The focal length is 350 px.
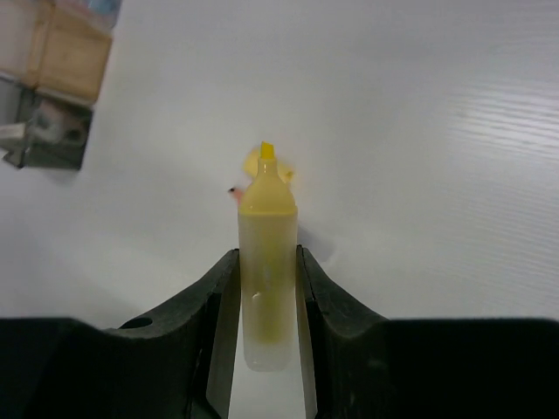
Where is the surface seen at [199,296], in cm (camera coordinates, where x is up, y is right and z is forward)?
(-2.3, -2.2, 9.3)

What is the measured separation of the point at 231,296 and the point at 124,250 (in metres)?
0.29

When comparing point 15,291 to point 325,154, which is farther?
point 15,291

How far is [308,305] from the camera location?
0.285 ft

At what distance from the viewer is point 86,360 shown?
0.04m

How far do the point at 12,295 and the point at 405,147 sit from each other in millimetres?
516

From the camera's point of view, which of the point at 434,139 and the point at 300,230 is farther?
the point at 300,230

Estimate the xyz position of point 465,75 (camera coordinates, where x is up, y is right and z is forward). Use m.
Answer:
(0.089, 0.119, 0.222)

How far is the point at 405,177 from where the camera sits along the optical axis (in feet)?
0.78

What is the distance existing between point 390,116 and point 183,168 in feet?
0.62

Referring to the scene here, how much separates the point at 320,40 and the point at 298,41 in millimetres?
19

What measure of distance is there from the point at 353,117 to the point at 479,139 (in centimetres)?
8.5

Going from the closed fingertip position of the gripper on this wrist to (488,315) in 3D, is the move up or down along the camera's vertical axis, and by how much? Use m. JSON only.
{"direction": "down", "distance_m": 0.046}

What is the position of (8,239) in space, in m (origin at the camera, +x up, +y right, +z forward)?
(-0.037, -0.366, 0.458)

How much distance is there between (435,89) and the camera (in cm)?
22.9

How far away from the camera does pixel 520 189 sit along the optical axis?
20.9 centimetres

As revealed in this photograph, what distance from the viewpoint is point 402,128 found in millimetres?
239

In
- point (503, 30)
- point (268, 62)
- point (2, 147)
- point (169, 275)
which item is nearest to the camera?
point (503, 30)

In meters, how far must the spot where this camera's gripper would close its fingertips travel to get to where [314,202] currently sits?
0.12

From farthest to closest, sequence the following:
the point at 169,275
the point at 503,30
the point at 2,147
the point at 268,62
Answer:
the point at 2,147 → the point at 169,275 → the point at 268,62 → the point at 503,30

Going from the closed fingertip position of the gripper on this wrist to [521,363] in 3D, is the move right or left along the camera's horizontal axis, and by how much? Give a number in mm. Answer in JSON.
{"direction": "right", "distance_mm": 28}

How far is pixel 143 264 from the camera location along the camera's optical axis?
0.35 m

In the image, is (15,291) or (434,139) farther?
(15,291)

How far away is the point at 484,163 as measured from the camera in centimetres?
21.7

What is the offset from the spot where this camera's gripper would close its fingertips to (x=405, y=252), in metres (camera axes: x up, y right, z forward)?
(-0.009, 0.091, 0.089)

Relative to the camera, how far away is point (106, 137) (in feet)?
1.22

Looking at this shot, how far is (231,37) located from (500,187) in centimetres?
24.2
